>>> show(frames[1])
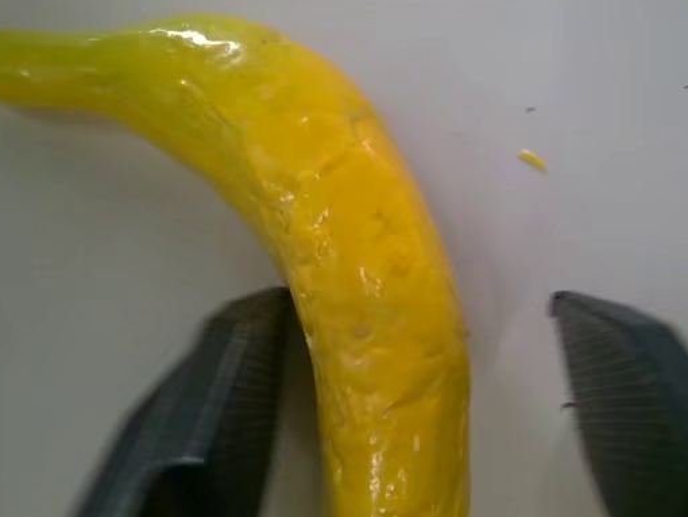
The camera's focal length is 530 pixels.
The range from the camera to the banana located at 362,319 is 0.073m.
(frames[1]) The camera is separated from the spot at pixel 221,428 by 0.063m.
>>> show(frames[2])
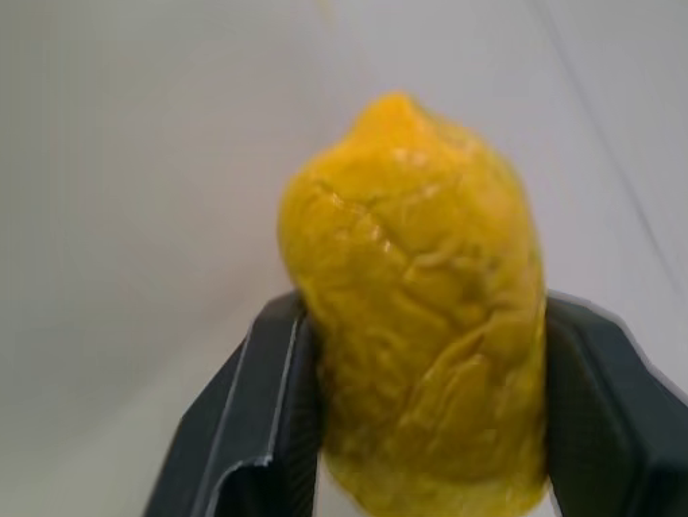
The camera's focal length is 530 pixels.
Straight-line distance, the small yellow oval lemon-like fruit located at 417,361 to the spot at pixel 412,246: 0.016m.
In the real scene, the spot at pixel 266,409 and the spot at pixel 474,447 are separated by 0.030m, point to point.
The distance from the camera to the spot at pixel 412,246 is 0.072m.
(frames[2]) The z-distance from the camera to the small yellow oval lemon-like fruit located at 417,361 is 0.072m.
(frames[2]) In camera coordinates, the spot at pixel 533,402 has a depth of 0.074m.
